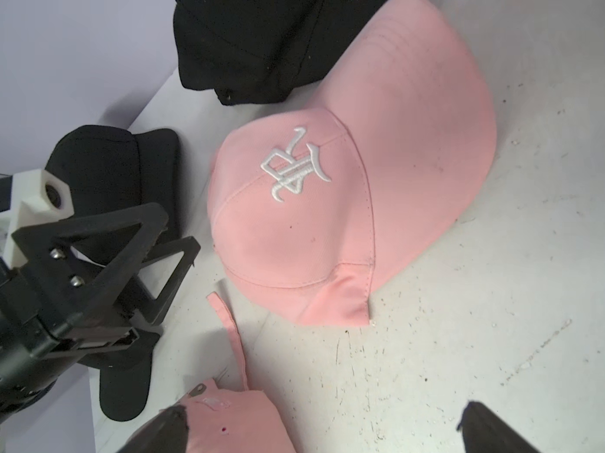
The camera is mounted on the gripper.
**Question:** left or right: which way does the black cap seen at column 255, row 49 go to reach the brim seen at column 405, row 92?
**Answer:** Right

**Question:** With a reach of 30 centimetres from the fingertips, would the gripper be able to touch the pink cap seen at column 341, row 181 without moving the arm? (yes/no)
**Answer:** Yes

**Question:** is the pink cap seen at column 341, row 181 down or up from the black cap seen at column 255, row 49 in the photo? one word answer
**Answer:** Down

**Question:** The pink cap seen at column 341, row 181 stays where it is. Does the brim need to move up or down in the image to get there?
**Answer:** Down

